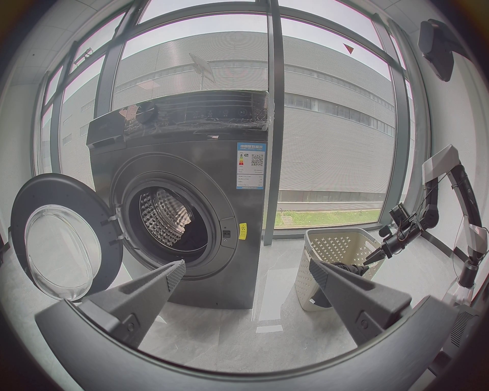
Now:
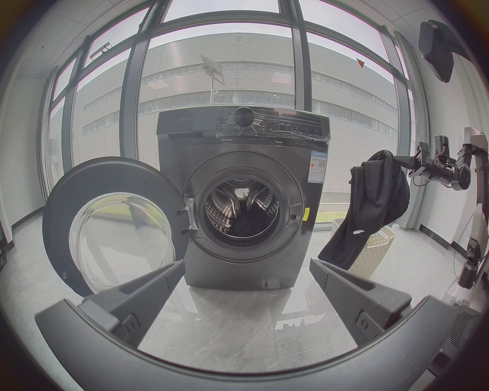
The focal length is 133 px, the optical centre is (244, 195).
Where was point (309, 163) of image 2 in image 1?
[235, 160]
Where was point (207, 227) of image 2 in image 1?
[137, 238]
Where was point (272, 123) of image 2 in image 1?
[177, 113]
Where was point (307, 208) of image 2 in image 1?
[243, 224]
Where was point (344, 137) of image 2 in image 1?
[329, 130]
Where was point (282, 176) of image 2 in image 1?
[199, 181]
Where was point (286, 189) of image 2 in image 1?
[208, 198]
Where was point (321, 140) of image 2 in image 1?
[252, 124]
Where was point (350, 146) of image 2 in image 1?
[337, 140]
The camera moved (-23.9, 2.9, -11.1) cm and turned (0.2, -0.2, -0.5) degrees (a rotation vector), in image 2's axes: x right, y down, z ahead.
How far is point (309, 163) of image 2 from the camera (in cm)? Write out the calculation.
Same point in image 1: (235, 160)
Lens distortion: too large to triangulate
Estimated depth ≈ 41.5 cm
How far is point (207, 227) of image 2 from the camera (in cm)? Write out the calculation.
Same point in image 1: (137, 238)
Lens distortion: too large to triangulate
Estimated depth ≈ 50.1 cm
